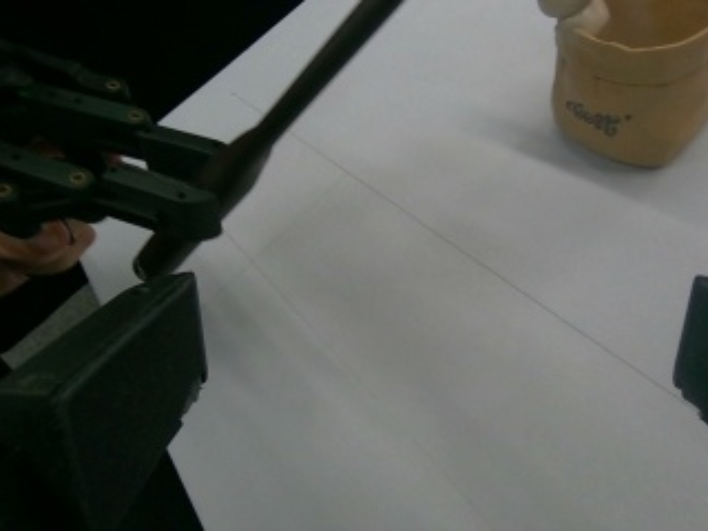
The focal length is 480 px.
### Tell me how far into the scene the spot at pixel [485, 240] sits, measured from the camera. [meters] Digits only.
0.270

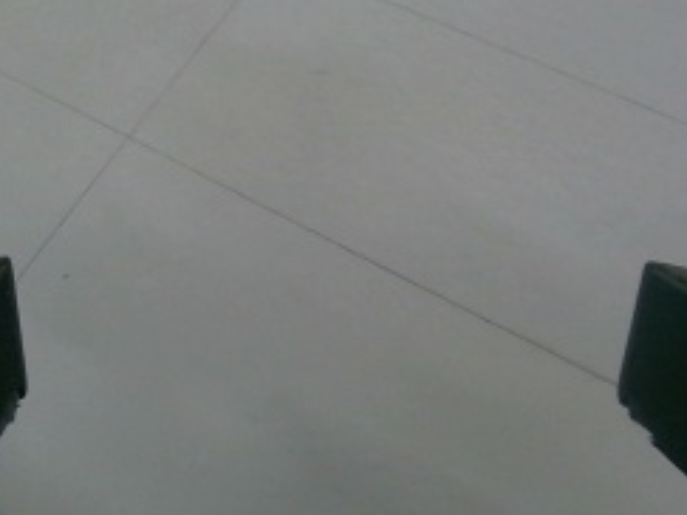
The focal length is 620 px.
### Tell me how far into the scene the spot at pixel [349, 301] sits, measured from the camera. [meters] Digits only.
0.176

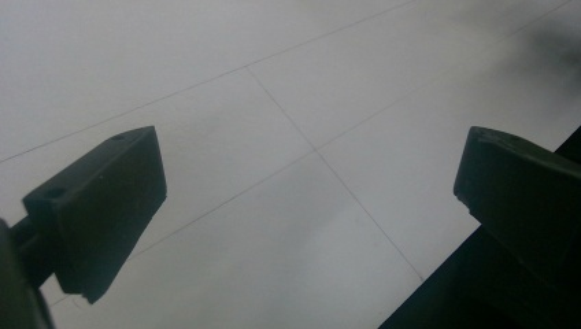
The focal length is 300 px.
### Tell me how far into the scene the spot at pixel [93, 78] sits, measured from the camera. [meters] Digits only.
0.213

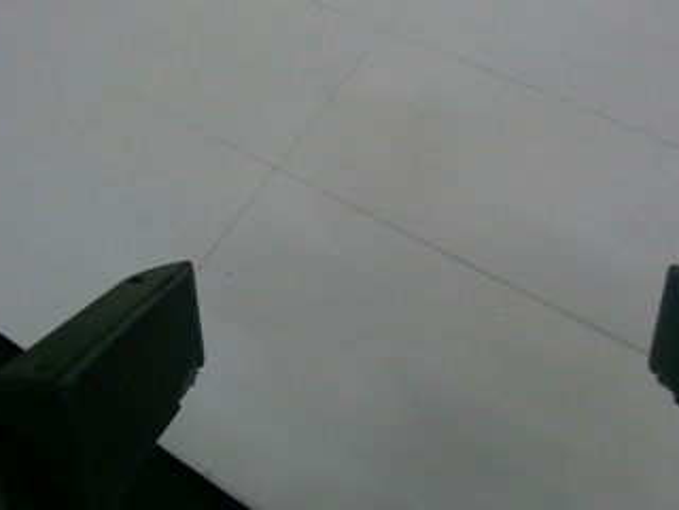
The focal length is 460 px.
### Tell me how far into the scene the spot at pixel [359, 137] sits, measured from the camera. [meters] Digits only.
0.201

